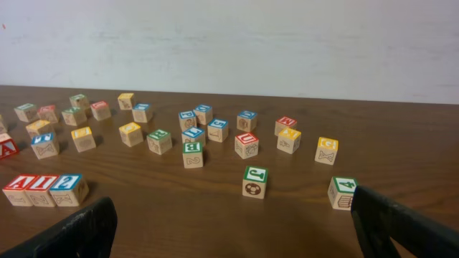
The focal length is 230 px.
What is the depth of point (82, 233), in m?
0.074
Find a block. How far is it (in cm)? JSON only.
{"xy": [17, 190], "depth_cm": 29.4}
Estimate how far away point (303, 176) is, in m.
0.354
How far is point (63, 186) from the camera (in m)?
0.297
